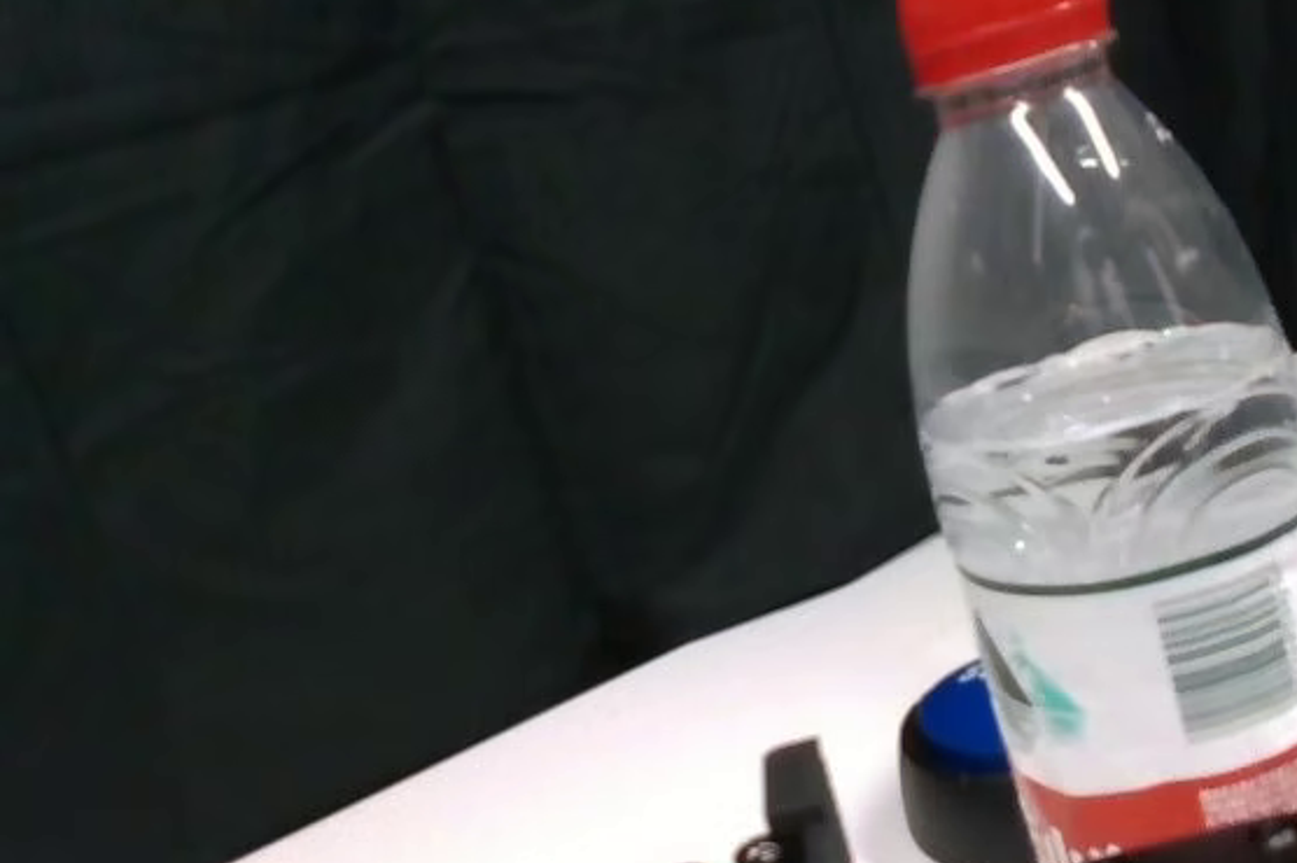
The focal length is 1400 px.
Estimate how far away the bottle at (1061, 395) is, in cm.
22.3
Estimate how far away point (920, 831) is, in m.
0.40
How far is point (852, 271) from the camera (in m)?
0.62
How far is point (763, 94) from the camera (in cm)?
58.9
